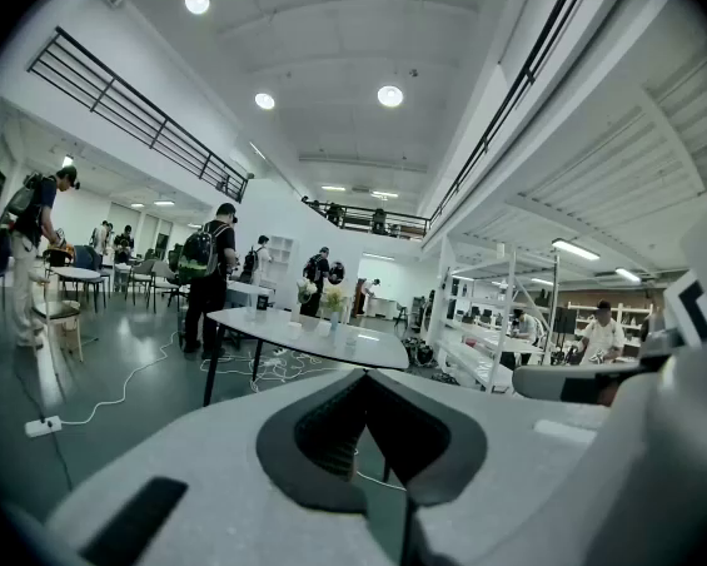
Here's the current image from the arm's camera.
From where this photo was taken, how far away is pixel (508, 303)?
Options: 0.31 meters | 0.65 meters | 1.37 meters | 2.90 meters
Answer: 1.37 meters
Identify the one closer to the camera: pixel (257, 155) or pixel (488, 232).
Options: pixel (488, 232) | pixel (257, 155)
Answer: pixel (488, 232)
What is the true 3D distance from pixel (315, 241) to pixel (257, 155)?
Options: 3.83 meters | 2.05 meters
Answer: 3.83 meters
